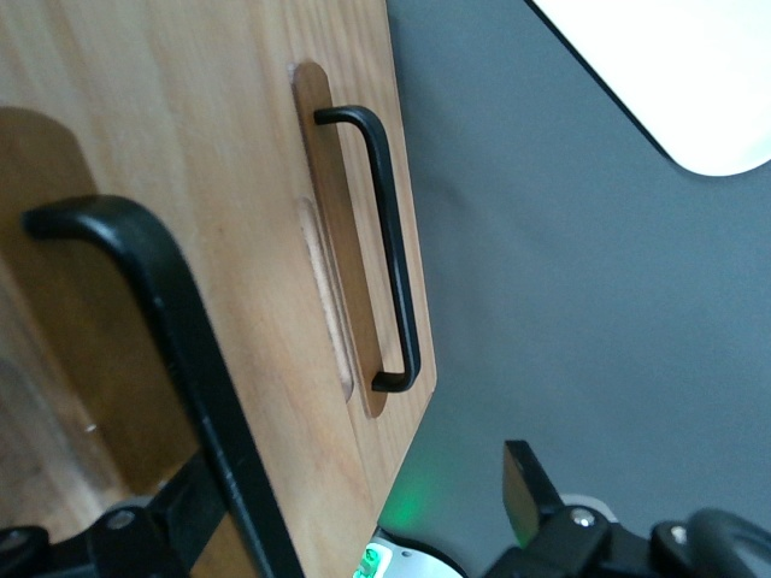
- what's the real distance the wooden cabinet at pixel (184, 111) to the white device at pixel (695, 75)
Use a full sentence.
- In the real scene, the wooden cabinet at pixel (184, 111) and the white device at pixel (695, 75) are separated by 27.8 centimeters, point to point.
